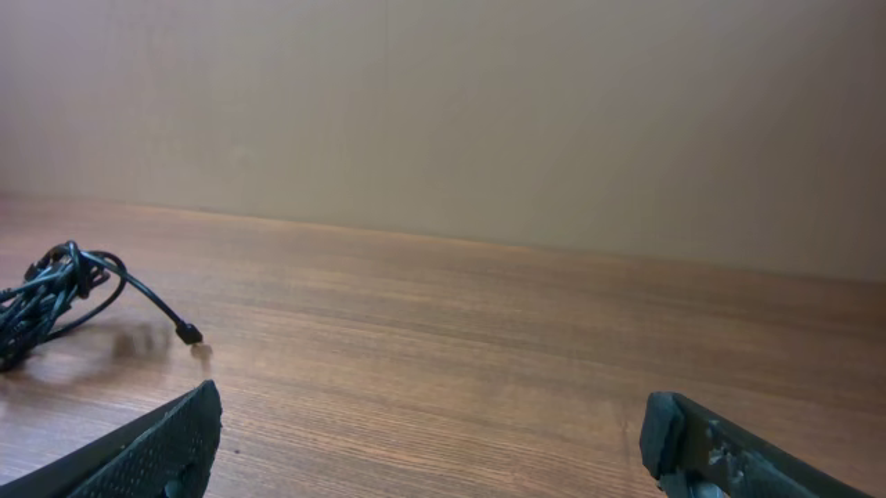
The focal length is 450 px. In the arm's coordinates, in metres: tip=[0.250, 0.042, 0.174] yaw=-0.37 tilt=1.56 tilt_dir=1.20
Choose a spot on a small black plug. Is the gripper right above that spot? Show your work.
Small black plug: pixel (186, 331)
Going straight down, the gripper lands: below the picture
Offset right in the picture ~ -0.226 m
Offset up in the picture ~ 0.261 m
Picture right, in the arm's axes = (cos(yaw), sin(yaw)) = (cos(-0.37), sin(-0.37)) = (0.932, -0.362)
Picture up, in the arm's axes = (-sin(yaw), cos(yaw)) = (0.362, 0.932)
Move = offset right * picture right + offset up * picture up = -0.226 * (0.932, -0.362) + 0.261 * (0.362, 0.932) = (-0.116, 0.325) m
New position = tip + move = (0.250, 0.042) + (-0.116, 0.325) = (0.134, 0.367) m
Distance to move = sqrt((-0.116)**2 + 0.325**2) = 0.345 m
Lined up (within 0.02 m)? 0.345 >= 0.02, so no
